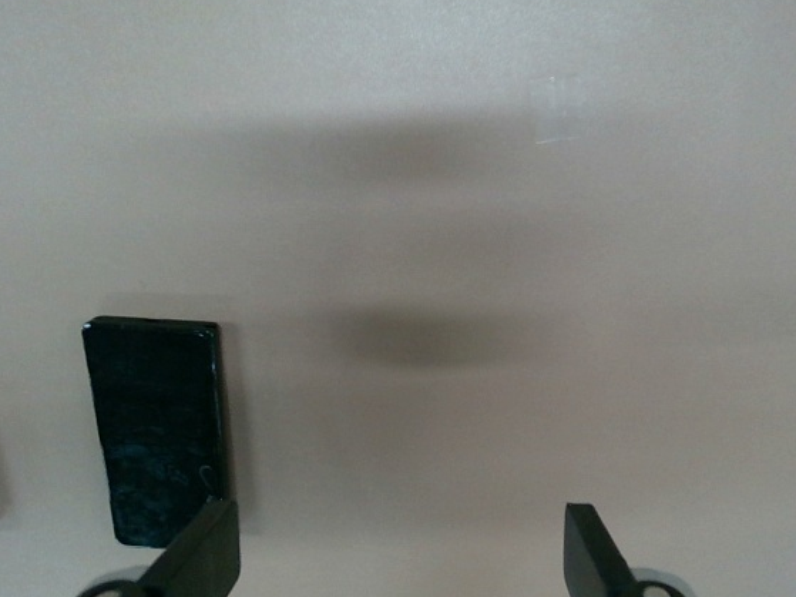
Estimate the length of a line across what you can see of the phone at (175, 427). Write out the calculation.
Real span ≈ 7.5 cm
Edges: (98, 434), (224, 423)
Span in the image = √((224 − 98)² + (434 − 423)²) = 126 px
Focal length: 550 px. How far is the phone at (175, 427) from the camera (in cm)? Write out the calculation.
Depth = focal length × real span / span in the image = 550 × 7.5 / 126 = 32.7 cm
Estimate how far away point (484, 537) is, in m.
0.37
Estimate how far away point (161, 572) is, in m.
0.12
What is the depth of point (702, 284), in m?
0.31
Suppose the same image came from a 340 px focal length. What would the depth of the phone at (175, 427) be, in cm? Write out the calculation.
Depth = focal length × real span / span in the image = 340 × 7.5 / 126 = 20.2 cm
